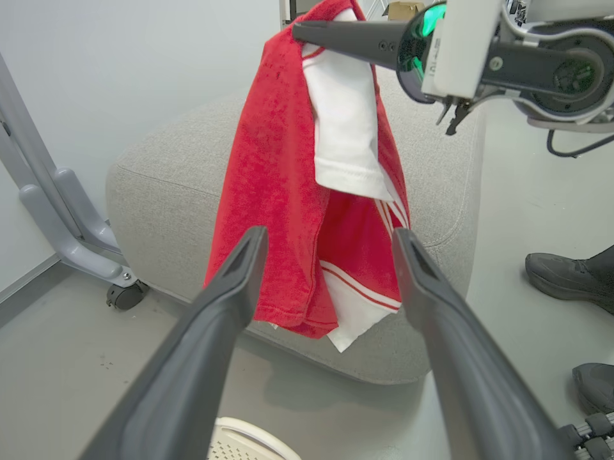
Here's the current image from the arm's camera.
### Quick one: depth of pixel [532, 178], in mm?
About 1044 millimetres

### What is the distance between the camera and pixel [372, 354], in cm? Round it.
About 39 centimetres

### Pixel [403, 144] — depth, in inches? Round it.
About 17 inches

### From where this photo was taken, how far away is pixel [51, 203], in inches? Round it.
About 25 inches

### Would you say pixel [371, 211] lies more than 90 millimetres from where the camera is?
Yes

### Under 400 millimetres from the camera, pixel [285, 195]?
Yes

